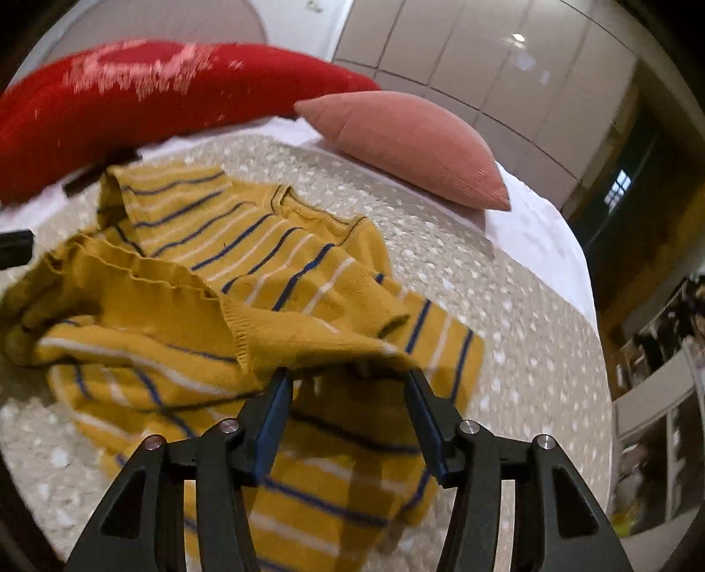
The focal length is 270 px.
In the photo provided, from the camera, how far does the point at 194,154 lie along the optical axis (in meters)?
0.348

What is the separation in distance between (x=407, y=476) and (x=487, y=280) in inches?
11.52

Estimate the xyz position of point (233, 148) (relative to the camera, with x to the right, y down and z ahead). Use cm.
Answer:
(-20.0, -26.8, 38.5)

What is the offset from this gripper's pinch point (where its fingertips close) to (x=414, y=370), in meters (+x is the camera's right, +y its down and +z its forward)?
(0.027, -0.008, -0.020)

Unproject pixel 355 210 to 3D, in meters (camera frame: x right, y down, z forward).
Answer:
(0.010, -0.125, 0.355)

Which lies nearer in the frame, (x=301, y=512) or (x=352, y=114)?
(x=301, y=512)

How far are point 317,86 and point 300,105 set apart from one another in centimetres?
34.0

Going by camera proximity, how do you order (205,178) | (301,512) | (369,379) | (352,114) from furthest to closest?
(352,114), (205,178), (369,379), (301,512)

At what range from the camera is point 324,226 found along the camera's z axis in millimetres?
287

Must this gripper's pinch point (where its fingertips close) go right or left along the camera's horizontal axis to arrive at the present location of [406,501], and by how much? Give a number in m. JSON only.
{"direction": "right", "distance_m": 0.030}

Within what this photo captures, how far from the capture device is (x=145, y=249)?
0.187 m

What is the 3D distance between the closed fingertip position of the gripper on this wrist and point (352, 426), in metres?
0.032

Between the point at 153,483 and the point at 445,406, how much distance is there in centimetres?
9.8

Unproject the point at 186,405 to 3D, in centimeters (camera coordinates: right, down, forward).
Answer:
(-8.4, 5.4, 11.5)

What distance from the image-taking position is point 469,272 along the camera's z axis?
333 mm

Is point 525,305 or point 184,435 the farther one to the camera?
point 525,305

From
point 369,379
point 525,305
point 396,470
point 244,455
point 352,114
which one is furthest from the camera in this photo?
point 352,114

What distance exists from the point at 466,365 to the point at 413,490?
0.332 ft

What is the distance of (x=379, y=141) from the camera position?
0.404 metres

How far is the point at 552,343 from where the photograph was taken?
0.293 meters

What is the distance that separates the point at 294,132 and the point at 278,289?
0.516 metres

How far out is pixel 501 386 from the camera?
0.229 meters

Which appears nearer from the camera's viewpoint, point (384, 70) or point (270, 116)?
point (270, 116)

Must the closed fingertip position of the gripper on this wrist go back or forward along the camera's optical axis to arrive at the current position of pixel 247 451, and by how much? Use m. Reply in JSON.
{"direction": "back", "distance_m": 0.062}

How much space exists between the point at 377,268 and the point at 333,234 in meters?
0.083

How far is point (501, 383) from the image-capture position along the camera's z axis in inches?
9.13

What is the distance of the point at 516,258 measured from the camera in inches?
16.62
